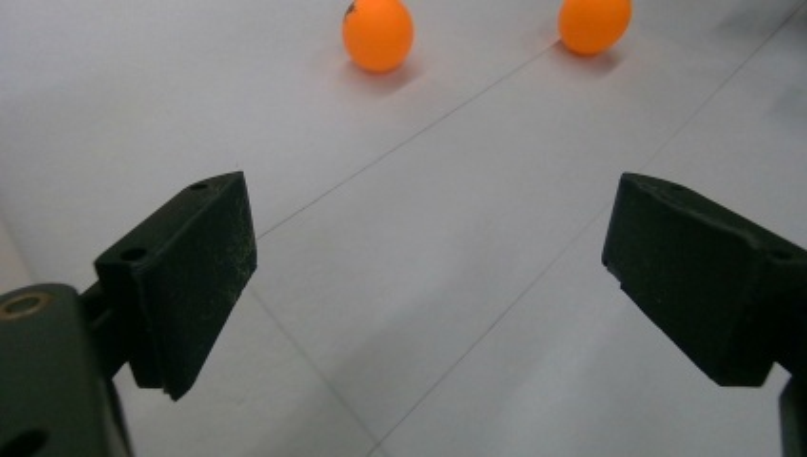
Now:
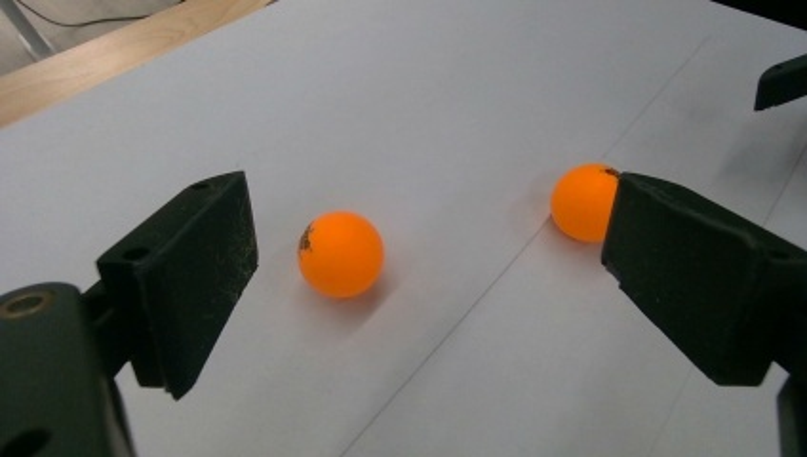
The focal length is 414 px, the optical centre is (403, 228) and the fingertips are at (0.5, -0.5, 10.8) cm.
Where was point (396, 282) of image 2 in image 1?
[421, 70]
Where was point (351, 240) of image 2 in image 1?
[388, 9]
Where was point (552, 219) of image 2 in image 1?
[561, 42]
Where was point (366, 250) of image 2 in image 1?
[399, 23]
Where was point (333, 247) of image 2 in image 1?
[374, 12]
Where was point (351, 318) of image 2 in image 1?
[380, 93]
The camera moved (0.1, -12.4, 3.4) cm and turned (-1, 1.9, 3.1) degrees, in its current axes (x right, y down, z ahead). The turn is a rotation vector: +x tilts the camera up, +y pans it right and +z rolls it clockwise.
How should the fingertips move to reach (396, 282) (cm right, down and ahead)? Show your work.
Match in image 1: (421, 70)
Lens distortion: small
Without the rotation = (421, 70) rotated by (1, -1.9, -3.1) degrees = (399, 61)
Disparity in y = 61 - 282 = -221 px
Pixels from centre = 61 - 228 = -167 px
Depth = (focal length * move down - pixels from centre * move ahead) / disparity = (414 * (-12.4) - (-167) * 3.4) / (-221) = (-5133.6 - (-567.8)) / (-221) = -4565.8 / (-221) = 20.7 cm
Right of the camera = (x - centre x) * depth / focal length = (396 - 403) * 20.7 / 414 = -0.4 cm
Down from the camera = (y - centre y) * depth / focal length = (282 - 228) * 20.7 / 414 = 2.7 cm
Offset = (right, down, depth) - fingertips = (-0.4, 2.7, 20.7) - (0.5, -0.5, 10.8) = (-0.9, 3.2, 9.9) cm
Between the fingers? no
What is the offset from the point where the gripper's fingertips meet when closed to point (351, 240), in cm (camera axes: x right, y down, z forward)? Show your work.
Match in image 1: (388, 9)
Lens distortion: small
Without the rotation = (388, 9) rotated by (1, -1.9, -3.1) degrees = (362, 1)
Disparity in y = 1 - 240 = -239 px
Pixels from centre = 1 - 228 = -227 px
Depth = (focal length * move down - pixels from centre * move ahead) / disparity = (414 * (-12.4) - (-227) * 3.4) / (-239) = (-5133.6 - (-771.8)) / (-239) = -4361.8 / (-239) = 18.3 cm
Right of the camera = (x - centre x) * depth / focal length = (351 - 403) * 18.3 / 414 = -2.3 cm
Down from the camera = (y - centre y) * depth / focal length = (240 - 228) * 18.3 / 414 = 0.5 cm
Offset = (right, down, depth) - fingertips = (-2.3, 0.5, 18.3) - (0.5, -0.5, 10.8) = (-2.8, 1.0, 7.5) cm
Between the fingers? no
